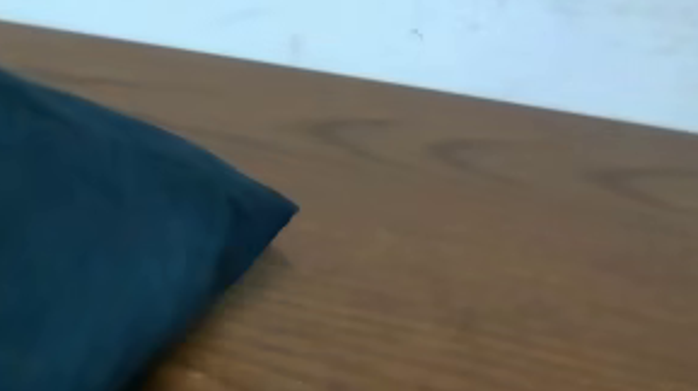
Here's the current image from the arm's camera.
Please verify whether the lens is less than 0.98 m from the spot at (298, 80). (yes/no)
yes
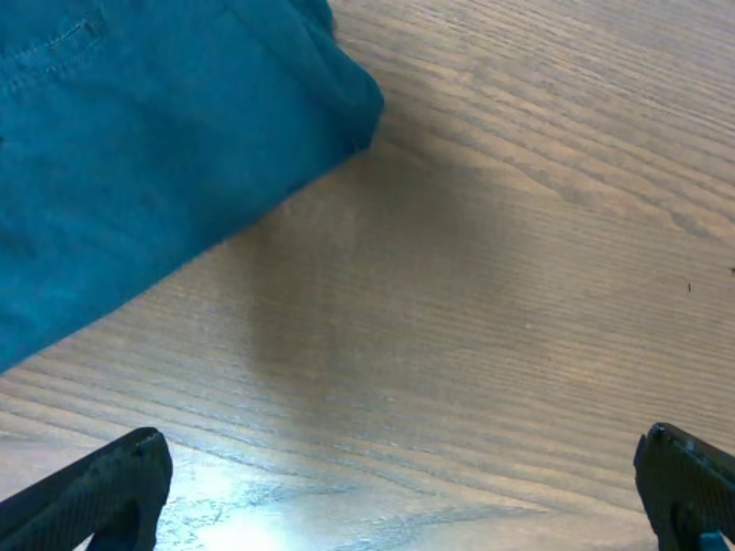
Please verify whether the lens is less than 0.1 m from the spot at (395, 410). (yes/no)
no
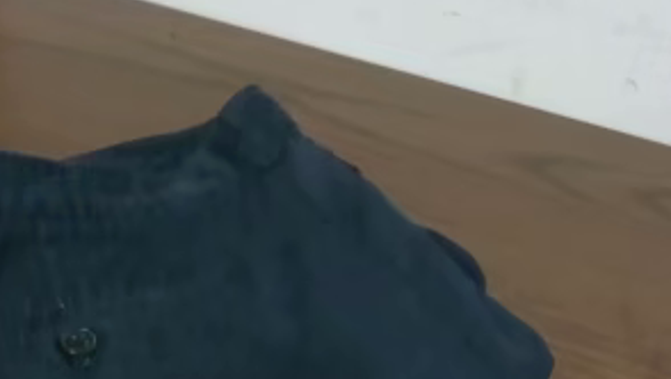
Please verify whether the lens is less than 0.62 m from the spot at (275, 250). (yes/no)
yes
